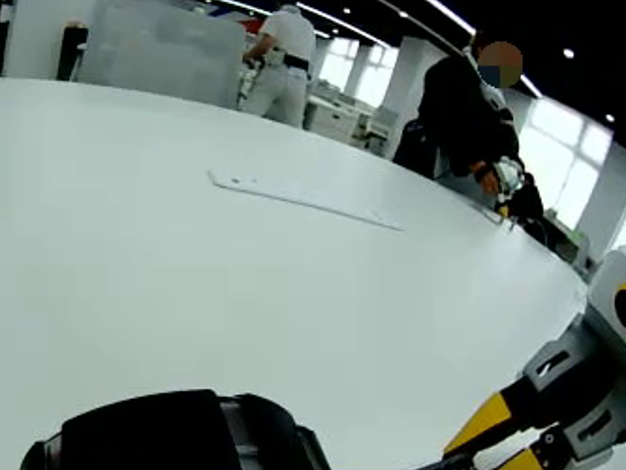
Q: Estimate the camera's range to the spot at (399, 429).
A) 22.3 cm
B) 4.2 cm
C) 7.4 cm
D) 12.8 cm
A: A) 22.3 cm
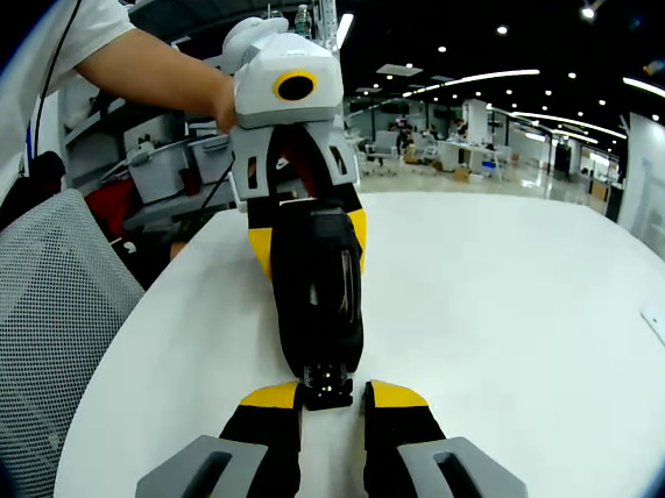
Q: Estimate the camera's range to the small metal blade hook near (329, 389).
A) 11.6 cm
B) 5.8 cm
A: A) 11.6 cm
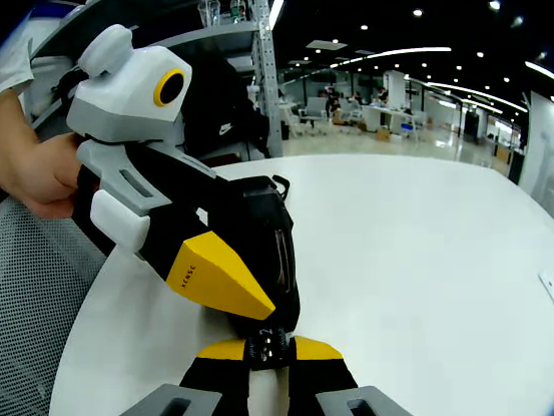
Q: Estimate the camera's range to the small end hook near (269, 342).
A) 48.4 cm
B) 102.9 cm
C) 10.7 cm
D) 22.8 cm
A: C) 10.7 cm
